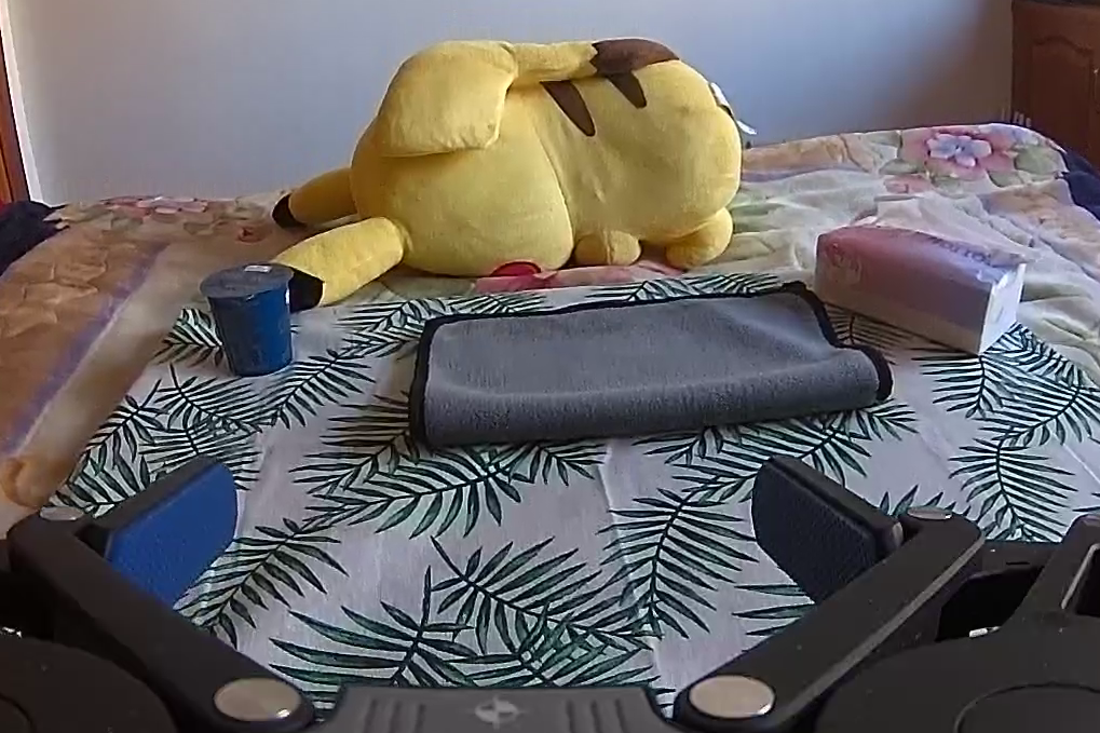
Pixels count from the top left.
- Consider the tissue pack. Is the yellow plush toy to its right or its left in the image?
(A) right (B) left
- B
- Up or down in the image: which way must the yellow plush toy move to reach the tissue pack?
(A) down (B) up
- A
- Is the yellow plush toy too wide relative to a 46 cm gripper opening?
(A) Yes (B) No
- B
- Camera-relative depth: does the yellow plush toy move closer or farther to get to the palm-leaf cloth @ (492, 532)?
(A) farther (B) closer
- B
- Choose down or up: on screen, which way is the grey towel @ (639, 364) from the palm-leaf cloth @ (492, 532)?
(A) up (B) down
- A
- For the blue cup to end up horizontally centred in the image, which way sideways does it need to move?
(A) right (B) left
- A
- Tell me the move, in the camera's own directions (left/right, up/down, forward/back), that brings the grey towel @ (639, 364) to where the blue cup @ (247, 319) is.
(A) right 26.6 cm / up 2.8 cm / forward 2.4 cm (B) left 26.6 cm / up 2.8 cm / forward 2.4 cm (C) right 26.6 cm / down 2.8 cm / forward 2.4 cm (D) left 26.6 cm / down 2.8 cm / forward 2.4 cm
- B
